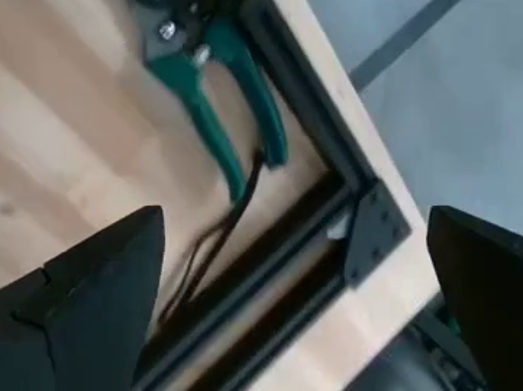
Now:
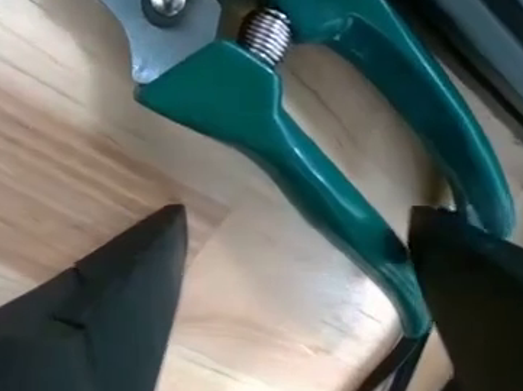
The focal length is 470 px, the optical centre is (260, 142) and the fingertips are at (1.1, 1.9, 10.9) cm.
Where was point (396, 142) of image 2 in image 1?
[245, 116]
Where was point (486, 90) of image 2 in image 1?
[286, 100]
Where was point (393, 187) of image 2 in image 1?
[241, 136]
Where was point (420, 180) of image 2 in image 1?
[254, 136]
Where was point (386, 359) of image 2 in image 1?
[225, 220]
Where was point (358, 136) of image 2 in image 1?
[229, 108]
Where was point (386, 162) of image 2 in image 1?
[239, 124]
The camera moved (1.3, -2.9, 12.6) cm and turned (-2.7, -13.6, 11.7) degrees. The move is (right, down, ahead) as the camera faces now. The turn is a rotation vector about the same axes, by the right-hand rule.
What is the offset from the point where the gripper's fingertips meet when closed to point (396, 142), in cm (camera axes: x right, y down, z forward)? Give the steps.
In image 1: (245, 116)
Lens distortion: small
With the camera's turn undone = (245, 116) rotated by (2.7, 13.6, -11.7) degrees = (350, 85)
Disparity in y = 85 - 142 = -57 px
Pixels from centre = 85 - 142 = -57 px
Depth = (focal length * move down - pixels from centre * move ahead) / disparity = (470 * (-2.9) - (-57) * 12.6) / (-57) = (-1363 - (-718.2)) / (-57) = -644.8 / (-57) = 11.3 cm
Right of the camera = (x - centre x) * depth / focal length = (396 - 260) * 11.3 / 470 = 3.3 cm
Down from the camera = (y - centre y) * depth / focal length = (142 - 142) * 11.3 / 470 = 0.0 cm
Offset = (right, down, depth) - fingertips = (3.3, 0.0, 11.3) - (1.1, 1.9, 10.9) = (2.2, -1.9, 0.4) cm
Between the fingers? maybe
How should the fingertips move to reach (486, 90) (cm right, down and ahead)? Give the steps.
In image 1: (286, 100)
Lens distortion: small
With the camera's turn undone = (286, 100) rotated by (2.7, 13.6, -11.7) degrees = (389, 59)
Disparity in x = 389 - 486 = -97 px
Pixels from centre = 389 - 260 = 129 px
Depth = (focal length * move right - pixels from centre * move ahead) / disparity = (470 * 1.3 - 129 * 12.6) / (-97) = (611 - 1625.4) / (-97) = -1014.4 / (-97) = 10.5 cm
Right of the camera = (x - centre x) * depth / focal length = (486 - 260) * 10.5 / 470 = 5.0 cm
Down from the camera = (y - centre y) * depth / focal length = (90 - 142) * 10.5 / 470 = -1.2 cm
Offset = (right, down, depth) - fingertips = (5.0, -1.2, 10.5) - (1.1, 1.9, 10.9) = (3.9, -3.1, -0.4) cm
Between the fingers? no
